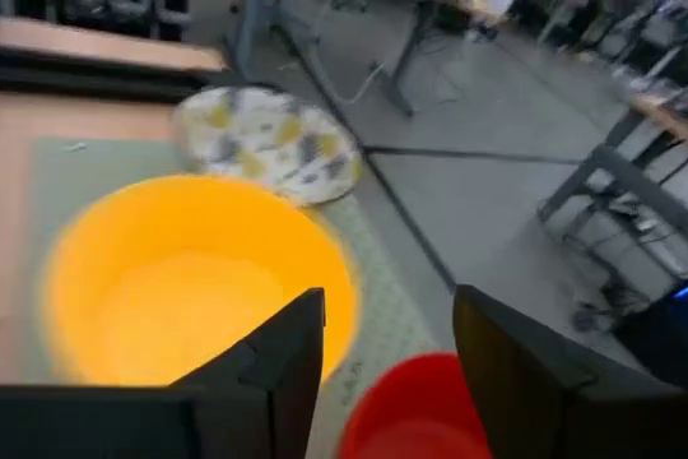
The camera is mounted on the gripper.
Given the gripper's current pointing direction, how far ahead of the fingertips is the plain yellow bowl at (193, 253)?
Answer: Approx. 10.0 centimetres.
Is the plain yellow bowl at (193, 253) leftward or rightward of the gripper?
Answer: Left, that's it.
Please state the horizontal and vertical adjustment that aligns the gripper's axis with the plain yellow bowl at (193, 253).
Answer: It's 9.0 centimetres left and 2.9 centimetres down.
